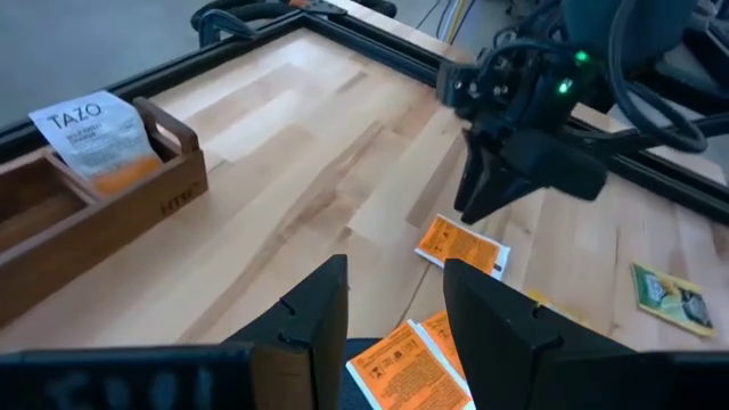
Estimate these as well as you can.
Tell which is farther away: the surface at [39, 101] or the surface at [416, 336].
Answer: The surface at [39, 101], by depth.
In this picture, how far from the camera is the surface at [426, 312]?
Answer: 31.3 centimeters from the camera.
From where the camera sits, does the surface at [546, 95] lie nearer than the surface at [172, 34]? (yes/no)
Answer: yes
how far away is the surface at [416, 336] from the surface at [39, 101]
Answer: I'd say 201.8 centimeters.
